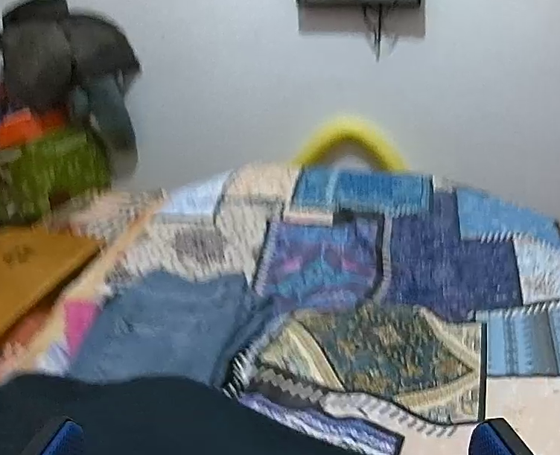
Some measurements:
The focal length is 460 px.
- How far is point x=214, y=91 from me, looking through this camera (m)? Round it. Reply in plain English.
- The camera sees point x=214, y=91 at a depth of 1.7 metres.
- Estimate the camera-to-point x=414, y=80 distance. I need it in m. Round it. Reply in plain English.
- Point x=414, y=80 is at a depth of 1.4 metres.
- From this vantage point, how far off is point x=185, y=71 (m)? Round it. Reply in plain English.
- Relative to the camera, point x=185, y=71 sits at a depth of 1.7 metres.
